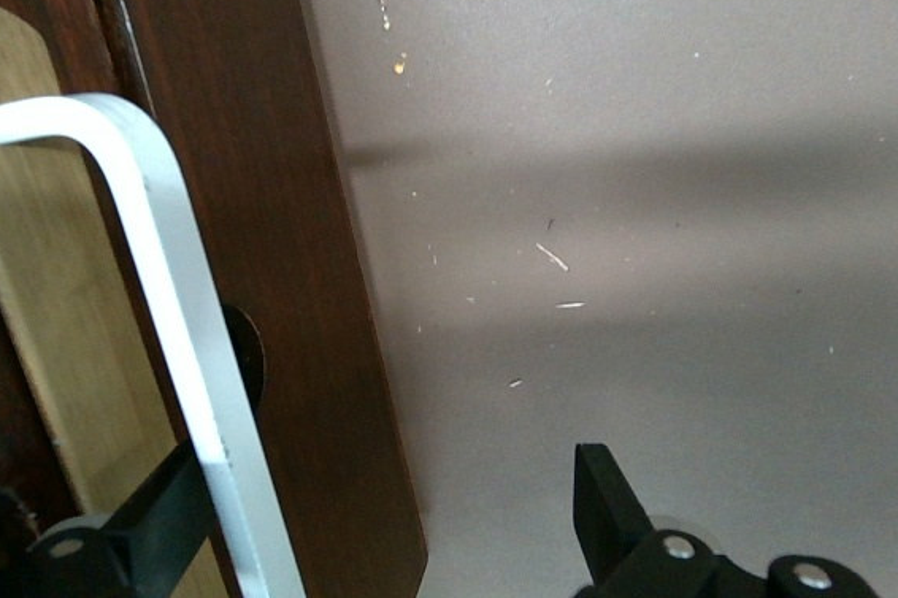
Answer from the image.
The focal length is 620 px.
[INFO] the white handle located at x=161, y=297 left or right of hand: left
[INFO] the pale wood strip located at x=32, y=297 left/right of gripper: left
